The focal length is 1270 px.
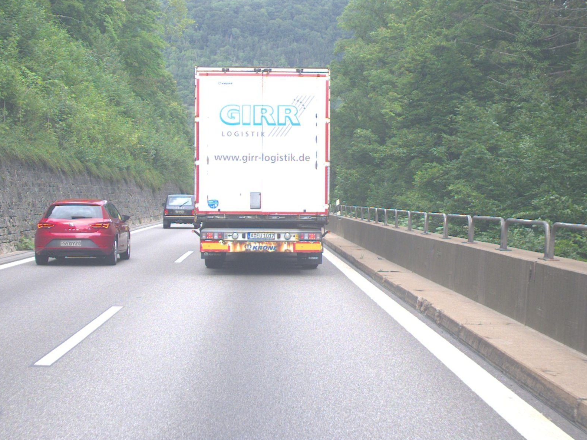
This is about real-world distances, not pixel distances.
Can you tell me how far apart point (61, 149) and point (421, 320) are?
94.2ft

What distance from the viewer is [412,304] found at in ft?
59.2

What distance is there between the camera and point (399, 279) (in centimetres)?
2149

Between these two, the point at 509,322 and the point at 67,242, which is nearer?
the point at 509,322

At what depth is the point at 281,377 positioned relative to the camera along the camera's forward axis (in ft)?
34.9

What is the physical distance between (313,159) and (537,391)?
13.6 meters

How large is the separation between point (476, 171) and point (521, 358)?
39.0m

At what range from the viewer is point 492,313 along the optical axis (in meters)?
15.1

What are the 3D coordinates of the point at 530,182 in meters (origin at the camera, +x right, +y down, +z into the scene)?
(7.52, -1.19, 40.35)

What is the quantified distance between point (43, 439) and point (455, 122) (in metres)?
45.3

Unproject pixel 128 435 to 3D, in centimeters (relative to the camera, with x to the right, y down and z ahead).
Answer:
(-104, 135, 798)

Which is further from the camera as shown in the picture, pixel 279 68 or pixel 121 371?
pixel 279 68

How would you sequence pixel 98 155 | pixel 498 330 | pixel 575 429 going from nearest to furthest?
1. pixel 575 429
2. pixel 498 330
3. pixel 98 155

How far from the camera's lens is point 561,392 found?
924 cm

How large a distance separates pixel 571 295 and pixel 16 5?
4046 centimetres

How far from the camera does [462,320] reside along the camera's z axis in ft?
45.9

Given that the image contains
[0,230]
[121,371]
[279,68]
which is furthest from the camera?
[0,230]

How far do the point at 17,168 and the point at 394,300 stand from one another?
1848 cm

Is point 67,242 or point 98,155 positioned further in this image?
point 98,155

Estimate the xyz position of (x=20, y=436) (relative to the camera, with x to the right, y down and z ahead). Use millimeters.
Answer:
(-1682, 1325, 7816)

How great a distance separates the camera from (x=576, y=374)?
382 inches

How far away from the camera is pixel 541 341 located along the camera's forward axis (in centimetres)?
1220

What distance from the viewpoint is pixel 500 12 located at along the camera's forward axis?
54.9m
